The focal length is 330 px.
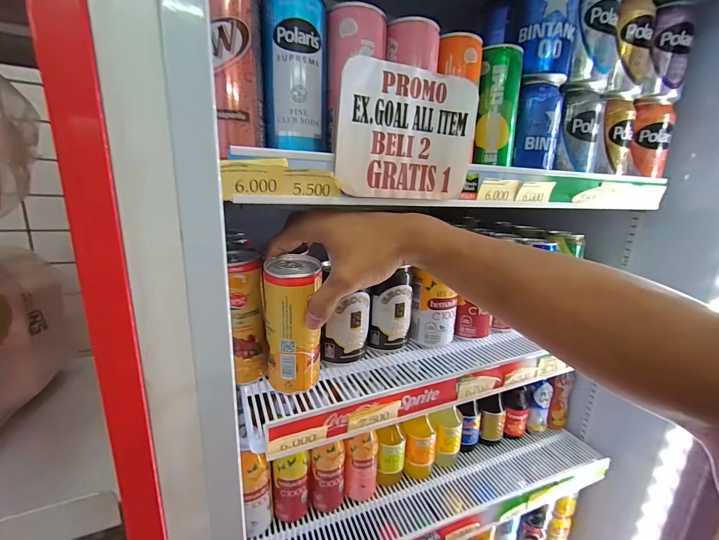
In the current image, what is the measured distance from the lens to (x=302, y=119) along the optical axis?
26.1cm

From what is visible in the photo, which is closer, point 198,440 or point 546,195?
point 198,440

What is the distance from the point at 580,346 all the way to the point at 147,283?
0.28 meters

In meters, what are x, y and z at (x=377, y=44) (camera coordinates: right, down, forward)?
(0.015, -0.190, 0.276)

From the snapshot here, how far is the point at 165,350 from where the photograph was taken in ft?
0.57

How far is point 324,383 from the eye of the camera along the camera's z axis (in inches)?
14.07

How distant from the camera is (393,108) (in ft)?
0.90

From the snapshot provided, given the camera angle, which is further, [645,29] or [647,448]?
[647,448]

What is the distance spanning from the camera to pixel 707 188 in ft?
1.49

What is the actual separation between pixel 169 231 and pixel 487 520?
54.3cm

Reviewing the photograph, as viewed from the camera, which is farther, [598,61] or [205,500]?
[598,61]

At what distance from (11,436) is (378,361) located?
1.414 feet

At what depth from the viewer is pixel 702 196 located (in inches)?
18.12

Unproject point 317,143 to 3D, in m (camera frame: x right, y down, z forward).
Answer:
(-0.035, -0.107, 0.277)

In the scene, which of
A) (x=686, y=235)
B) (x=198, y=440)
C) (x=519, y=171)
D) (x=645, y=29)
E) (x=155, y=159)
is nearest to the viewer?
(x=155, y=159)

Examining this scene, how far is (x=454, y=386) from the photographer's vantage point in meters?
0.35

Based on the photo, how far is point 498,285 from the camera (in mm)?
261

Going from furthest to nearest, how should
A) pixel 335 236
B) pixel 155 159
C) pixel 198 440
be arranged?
pixel 335 236 → pixel 198 440 → pixel 155 159

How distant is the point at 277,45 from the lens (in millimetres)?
249

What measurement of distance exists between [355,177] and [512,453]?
589 mm

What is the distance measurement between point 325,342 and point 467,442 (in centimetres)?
36.6

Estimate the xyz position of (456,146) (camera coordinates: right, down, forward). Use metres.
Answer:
(0.090, -0.115, 0.305)

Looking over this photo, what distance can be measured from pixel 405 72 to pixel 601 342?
25.5cm
